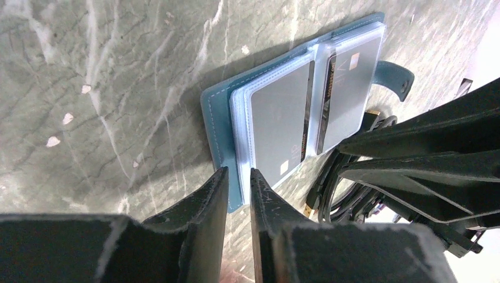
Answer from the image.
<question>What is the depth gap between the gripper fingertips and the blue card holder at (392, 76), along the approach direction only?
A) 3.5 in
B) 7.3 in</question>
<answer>A</answer>
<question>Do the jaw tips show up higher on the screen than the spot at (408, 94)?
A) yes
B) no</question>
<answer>B</answer>
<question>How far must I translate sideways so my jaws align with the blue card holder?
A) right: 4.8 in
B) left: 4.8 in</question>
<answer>A</answer>
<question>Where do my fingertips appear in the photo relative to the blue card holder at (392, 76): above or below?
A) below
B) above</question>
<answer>A</answer>
